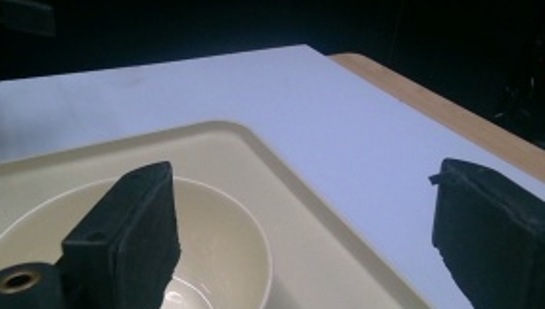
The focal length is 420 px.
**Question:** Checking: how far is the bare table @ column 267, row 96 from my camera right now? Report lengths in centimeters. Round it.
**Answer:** About 47 cm.

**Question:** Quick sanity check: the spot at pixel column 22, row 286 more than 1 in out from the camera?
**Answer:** Yes.

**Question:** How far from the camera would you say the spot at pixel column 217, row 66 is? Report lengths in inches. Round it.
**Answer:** About 21 in.

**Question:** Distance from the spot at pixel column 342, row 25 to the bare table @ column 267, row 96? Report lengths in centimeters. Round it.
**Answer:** About 92 cm.

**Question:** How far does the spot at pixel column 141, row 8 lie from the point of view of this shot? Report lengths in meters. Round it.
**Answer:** About 0.88 m.

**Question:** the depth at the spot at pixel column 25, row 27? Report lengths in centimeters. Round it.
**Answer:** About 34 cm.

